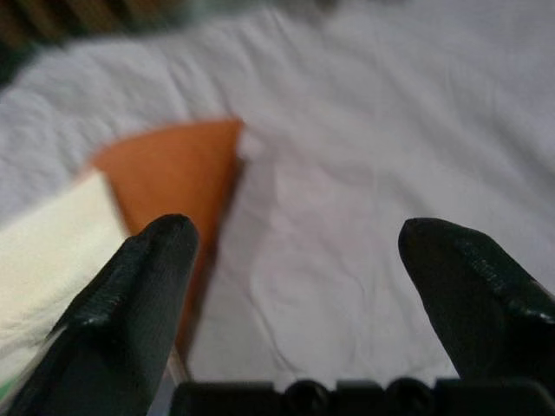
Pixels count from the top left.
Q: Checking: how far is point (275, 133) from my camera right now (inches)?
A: Looks like 19.4 in.
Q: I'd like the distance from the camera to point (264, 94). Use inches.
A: 22.2 in.
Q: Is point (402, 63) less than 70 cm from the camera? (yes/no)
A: Yes
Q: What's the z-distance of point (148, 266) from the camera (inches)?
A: About 2.8 in from the camera.
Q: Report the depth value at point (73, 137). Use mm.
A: Roughly 616 mm from the viewpoint.
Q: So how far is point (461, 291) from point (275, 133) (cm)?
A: Around 43.7 cm, point to point.
